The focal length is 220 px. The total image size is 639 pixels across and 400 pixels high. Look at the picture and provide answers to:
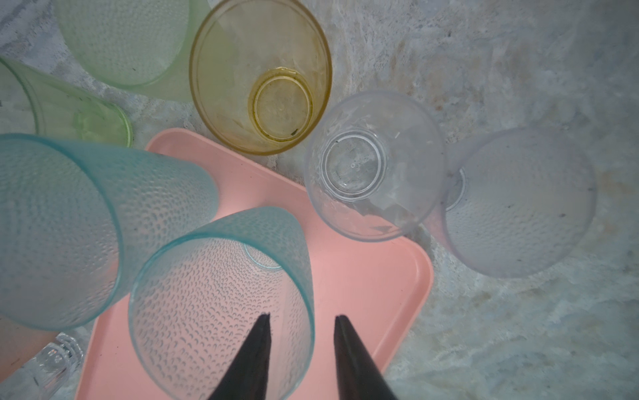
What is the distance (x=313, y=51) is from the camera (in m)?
0.113

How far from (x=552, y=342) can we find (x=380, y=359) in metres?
0.157

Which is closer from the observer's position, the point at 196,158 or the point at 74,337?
the point at 196,158

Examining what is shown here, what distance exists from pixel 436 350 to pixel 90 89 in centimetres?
39.3

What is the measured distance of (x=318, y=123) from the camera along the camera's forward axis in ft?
0.381

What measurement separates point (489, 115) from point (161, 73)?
23.2 centimetres

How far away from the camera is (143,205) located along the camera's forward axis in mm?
101

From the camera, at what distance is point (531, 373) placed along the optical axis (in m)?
0.212

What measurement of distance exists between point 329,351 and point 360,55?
253 millimetres

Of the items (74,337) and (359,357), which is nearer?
(359,357)

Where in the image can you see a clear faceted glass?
(373, 166)

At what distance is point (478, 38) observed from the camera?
171 mm

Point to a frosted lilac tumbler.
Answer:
(518, 201)

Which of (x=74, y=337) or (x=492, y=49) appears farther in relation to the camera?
(x=74, y=337)

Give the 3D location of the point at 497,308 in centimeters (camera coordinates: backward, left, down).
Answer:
(-20.5, -17.9, 9.3)

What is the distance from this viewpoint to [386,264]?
0.664 feet

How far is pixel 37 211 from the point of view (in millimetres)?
91

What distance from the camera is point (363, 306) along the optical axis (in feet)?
0.692

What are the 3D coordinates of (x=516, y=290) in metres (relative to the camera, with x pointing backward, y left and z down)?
(-0.201, -0.192, 0.076)
